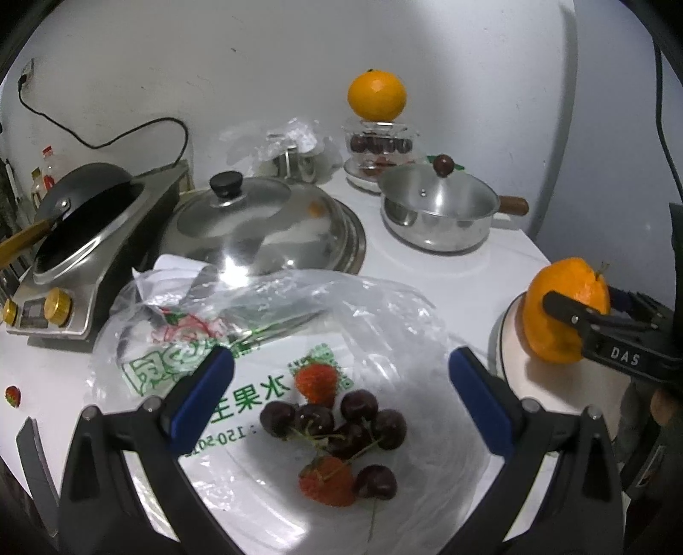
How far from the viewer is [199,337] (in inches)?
8.09

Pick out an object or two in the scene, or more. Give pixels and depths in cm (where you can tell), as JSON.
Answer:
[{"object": "stray strawberry", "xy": [13, 395]}, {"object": "black pan", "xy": [81, 232]}, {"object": "printed plastic bag", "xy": [265, 341], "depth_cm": 23.1}, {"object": "large domed lid", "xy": [255, 226], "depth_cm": 26.9}]

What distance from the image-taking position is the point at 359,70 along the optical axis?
40.3 cm

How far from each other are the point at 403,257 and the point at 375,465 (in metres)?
0.23

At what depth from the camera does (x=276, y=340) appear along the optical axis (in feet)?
0.77

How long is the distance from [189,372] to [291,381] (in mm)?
98

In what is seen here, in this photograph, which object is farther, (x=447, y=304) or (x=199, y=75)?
(x=199, y=75)

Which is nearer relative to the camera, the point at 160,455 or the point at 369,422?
the point at 160,455

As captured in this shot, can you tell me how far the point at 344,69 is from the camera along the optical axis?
1.314 ft

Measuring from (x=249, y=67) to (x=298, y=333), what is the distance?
504 mm

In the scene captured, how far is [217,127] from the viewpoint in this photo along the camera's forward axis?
446 millimetres

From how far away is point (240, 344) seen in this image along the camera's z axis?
0.22 m

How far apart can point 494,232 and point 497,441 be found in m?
0.37

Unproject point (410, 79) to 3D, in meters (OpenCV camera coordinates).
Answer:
(0.146, -0.410, 0.419)

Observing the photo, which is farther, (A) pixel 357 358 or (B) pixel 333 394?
(A) pixel 357 358

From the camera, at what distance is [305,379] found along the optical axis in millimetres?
177

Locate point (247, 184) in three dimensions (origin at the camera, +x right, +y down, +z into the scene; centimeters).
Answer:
(-12.5, -12.2, 32.1)

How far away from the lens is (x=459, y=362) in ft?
0.33
